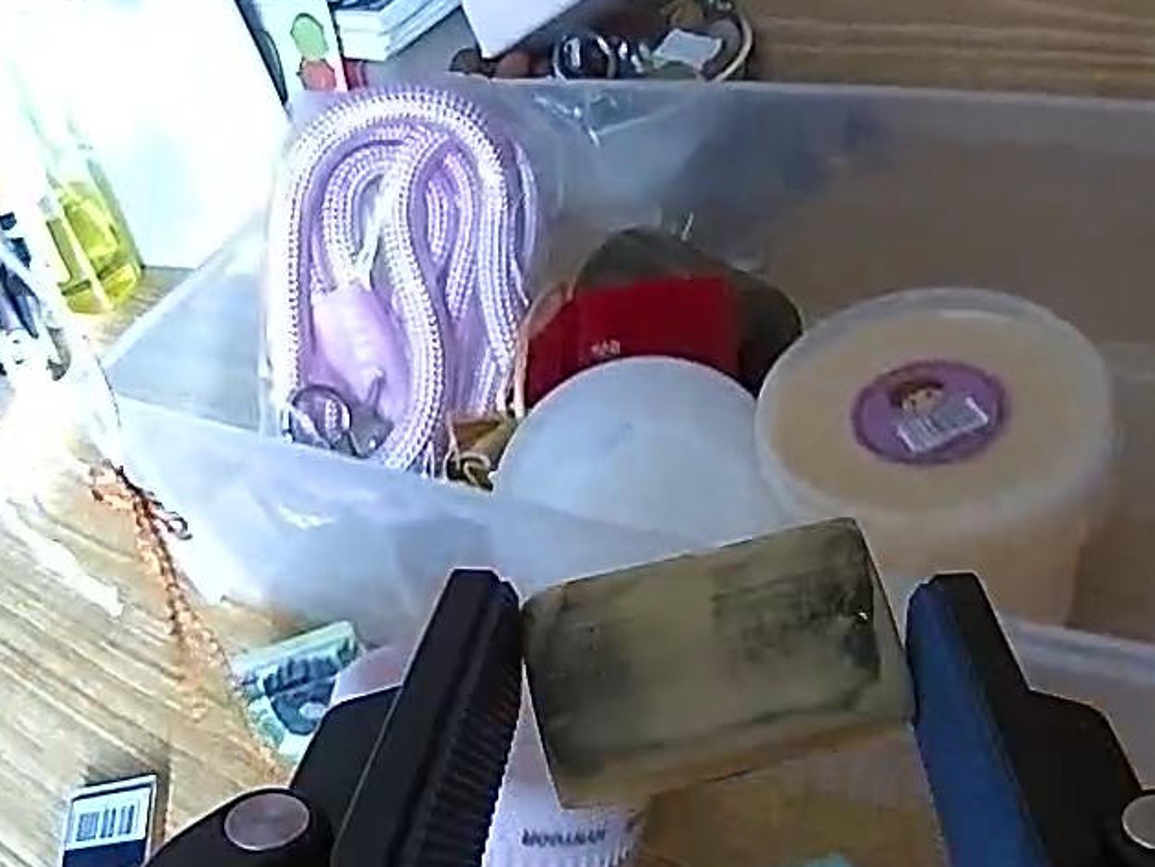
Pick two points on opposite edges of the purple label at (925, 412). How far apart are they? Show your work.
Physical span ~ 2.9 cm
Opposite edges: (852, 412), (1008, 412)
Span in the image = 1008 - 852 = 156 px
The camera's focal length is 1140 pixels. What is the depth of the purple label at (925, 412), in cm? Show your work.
Distance from the camera = focal length * physical span / span in the image = 1140 * 2.9 / 156 = 21.2 cm
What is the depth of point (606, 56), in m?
0.378
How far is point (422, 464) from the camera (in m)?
0.287
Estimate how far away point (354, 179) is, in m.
0.300
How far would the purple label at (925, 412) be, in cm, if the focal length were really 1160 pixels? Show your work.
Distance from the camera = focal length * physical span / span in the image = 1160 * 2.9 / 156 = 21.6 cm
